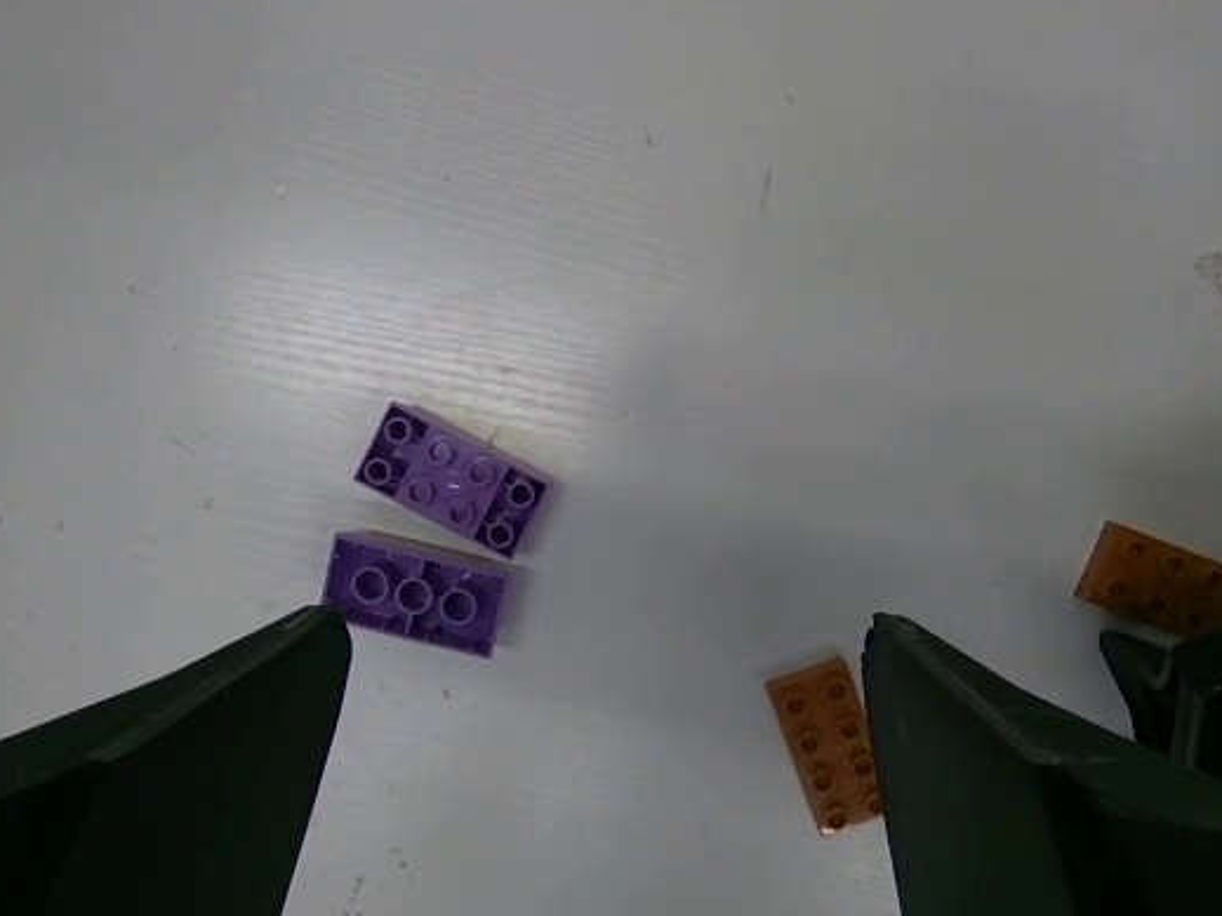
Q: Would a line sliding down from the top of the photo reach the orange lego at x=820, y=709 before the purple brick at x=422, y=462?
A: no
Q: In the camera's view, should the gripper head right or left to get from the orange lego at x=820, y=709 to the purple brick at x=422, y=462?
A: left
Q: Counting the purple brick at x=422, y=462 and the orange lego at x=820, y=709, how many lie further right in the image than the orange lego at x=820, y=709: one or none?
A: none
